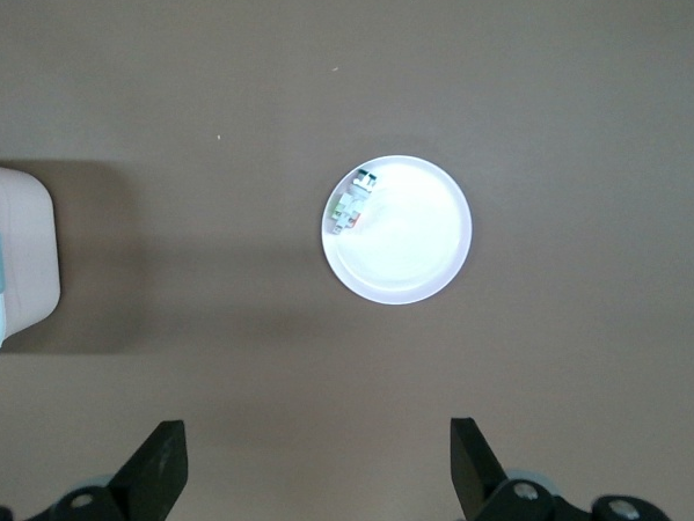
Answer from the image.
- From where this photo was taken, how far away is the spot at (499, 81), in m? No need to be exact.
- Approx. 0.55 m
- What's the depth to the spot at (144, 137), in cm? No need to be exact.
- Approx. 57 cm
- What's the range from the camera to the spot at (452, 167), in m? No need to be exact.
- Approx. 0.56 m
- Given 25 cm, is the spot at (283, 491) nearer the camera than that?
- No
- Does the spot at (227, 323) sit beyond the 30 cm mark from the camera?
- Yes
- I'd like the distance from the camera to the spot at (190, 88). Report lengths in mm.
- Approx. 559 mm
